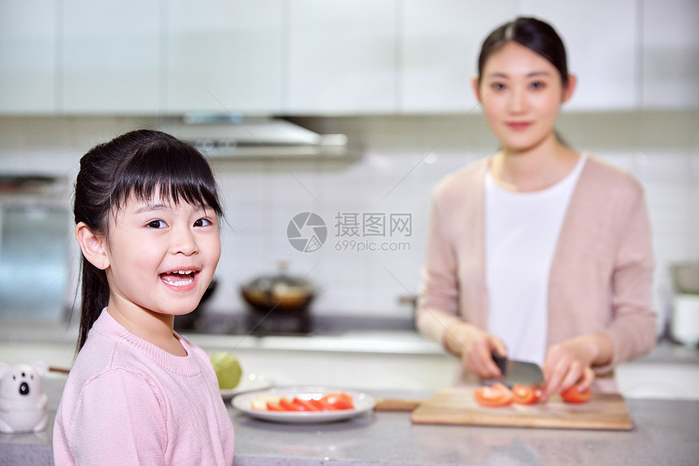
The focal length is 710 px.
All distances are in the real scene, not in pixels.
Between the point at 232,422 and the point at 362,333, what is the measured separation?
132 cm

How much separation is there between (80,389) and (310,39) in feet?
6.14

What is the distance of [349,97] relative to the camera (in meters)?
2.32

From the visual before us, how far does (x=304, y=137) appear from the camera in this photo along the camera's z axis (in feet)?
7.84

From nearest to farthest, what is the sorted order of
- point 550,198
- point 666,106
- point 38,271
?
point 550,198 → point 666,106 → point 38,271

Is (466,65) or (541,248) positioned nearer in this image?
(541,248)

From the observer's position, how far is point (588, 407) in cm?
114

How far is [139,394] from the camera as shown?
0.64 meters

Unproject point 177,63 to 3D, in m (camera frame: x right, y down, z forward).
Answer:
(-0.58, -0.58, 2.42)

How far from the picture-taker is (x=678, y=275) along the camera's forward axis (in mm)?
2230

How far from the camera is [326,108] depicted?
235cm

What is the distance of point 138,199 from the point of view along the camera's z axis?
68 cm

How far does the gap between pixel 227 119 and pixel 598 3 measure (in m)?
1.19

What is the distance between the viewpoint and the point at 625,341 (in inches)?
53.4

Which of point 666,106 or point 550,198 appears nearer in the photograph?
point 550,198

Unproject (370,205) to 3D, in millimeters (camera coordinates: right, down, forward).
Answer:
(26, -34, 885)

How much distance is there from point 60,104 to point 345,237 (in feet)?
6.61

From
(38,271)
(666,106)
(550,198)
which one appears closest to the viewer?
(550,198)

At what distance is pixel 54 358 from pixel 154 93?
0.96 meters

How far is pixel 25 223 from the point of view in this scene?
270cm

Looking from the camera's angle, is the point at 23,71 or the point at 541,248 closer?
the point at 541,248

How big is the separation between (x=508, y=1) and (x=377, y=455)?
5.66 ft

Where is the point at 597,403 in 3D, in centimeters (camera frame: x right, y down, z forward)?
(40, 28, 116)
